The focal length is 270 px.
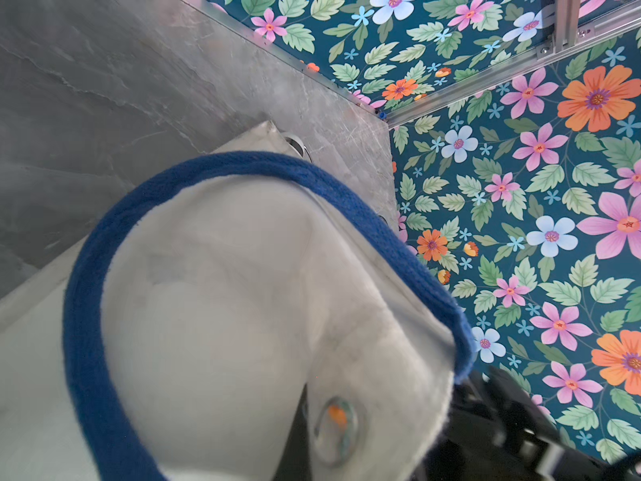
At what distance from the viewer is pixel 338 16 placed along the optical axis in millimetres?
460

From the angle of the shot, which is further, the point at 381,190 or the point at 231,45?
the point at 381,190

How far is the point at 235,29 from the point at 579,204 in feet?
2.475

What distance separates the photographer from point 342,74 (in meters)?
0.607

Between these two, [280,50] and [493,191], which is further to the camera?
[493,191]

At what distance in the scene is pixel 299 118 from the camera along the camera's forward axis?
50.7cm

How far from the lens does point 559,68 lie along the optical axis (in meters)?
0.579

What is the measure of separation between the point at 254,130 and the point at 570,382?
0.841m

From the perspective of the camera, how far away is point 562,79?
57.7cm

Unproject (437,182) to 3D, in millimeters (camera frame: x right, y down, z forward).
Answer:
(341, -158, 775)

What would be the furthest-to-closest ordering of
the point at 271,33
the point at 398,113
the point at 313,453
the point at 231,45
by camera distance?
the point at 398,113, the point at 271,33, the point at 231,45, the point at 313,453

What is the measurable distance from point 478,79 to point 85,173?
0.805m

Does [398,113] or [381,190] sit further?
[398,113]

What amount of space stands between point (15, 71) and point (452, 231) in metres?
0.834

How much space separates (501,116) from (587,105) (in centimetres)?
15.4

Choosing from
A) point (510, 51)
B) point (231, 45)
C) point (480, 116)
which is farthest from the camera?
point (480, 116)

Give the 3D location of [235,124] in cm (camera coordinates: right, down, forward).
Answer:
(-12.6, -16.1, 40.1)

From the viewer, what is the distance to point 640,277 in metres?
0.520

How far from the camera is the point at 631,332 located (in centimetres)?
53.3

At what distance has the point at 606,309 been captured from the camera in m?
0.554

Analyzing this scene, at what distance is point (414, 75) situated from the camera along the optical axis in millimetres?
646

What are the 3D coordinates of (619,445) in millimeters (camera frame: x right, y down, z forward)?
(641, 410, 556)

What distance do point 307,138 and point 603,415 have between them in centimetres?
83.9
